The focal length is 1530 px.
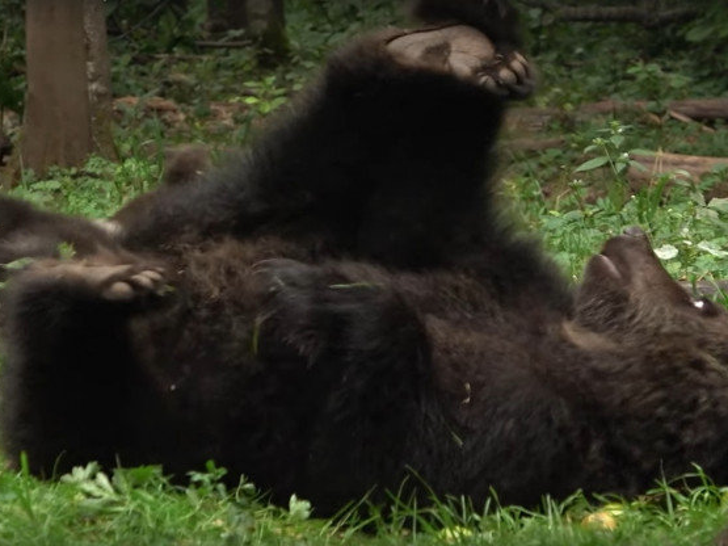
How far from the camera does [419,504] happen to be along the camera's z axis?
163 inches

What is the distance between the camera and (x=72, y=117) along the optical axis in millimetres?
9766

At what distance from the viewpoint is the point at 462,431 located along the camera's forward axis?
4.19 metres

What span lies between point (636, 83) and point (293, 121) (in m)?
8.60

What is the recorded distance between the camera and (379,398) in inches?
163

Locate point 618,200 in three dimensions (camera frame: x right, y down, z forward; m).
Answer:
(1.31, -0.38, 7.87)

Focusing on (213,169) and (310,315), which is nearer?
(310,315)

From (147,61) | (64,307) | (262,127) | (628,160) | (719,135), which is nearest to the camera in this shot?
(64,307)

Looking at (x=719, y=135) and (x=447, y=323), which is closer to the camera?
(x=447, y=323)

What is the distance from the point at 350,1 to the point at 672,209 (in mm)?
9828

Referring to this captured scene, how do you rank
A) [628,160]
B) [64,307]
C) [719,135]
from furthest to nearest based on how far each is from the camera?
1. [719,135]
2. [628,160]
3. [64,307]

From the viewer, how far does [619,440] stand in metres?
4.17

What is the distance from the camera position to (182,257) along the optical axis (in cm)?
480

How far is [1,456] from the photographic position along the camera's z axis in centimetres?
451

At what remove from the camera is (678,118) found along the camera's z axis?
39.5 ft

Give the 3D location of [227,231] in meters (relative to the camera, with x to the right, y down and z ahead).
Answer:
(-0.44, -0.13, 4.93)

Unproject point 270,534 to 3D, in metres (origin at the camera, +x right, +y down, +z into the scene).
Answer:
(-0.24, 0.67, 3.91)

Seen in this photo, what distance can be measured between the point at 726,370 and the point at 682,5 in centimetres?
1160

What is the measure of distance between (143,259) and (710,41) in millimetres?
10485

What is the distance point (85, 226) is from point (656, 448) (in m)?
2.48

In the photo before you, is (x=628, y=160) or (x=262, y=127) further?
(x=628, y=160)

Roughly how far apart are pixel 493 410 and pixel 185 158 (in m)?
2.67

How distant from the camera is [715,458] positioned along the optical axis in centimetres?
420
